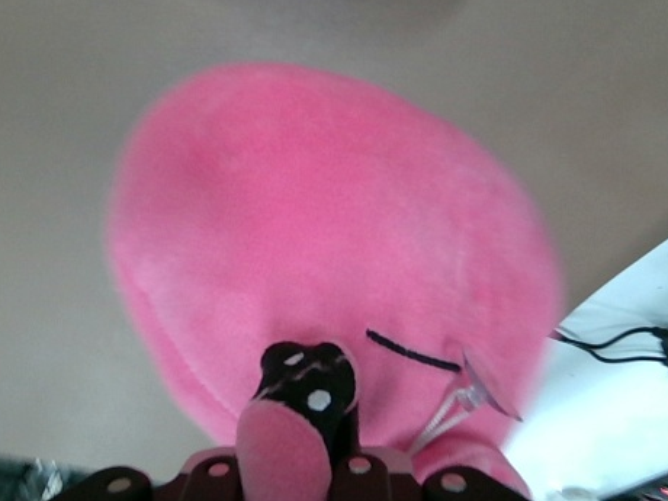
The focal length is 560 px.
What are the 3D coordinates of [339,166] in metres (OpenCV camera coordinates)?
(0.002, -0.026, 0.173)

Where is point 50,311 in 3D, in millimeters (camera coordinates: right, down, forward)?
(-336, 72, 673)

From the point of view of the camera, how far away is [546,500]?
1.18 meters

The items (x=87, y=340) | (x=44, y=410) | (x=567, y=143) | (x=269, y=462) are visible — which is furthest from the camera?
(x=44, y=410)

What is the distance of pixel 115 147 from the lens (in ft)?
1.60

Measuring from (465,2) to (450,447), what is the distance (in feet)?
1.10

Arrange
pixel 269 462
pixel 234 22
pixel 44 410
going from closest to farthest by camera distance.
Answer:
pixel 269 462 → pixel 234 22 → pixel 44 410

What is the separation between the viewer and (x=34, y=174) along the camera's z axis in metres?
0.51

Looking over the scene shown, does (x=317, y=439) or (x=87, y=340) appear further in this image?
(x=87, y=340)

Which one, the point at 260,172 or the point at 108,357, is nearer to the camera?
the point at 260,172

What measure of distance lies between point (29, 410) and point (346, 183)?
0.87 meters

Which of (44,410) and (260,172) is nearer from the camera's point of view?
(260,172)

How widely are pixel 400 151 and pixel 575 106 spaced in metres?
0.29

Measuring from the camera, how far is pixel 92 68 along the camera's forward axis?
43.1cm

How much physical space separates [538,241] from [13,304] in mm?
649

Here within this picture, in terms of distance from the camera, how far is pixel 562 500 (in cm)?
117.5

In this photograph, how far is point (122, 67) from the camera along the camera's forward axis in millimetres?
430

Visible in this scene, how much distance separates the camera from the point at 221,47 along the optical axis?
41.7 cm

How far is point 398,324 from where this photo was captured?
17.3 cm

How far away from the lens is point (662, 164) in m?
0.50

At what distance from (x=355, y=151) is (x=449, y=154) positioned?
0.04 m

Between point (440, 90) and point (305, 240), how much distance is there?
1.050 feet

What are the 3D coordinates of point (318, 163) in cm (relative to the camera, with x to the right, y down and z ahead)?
(-0.5, -2.7, 17.3)
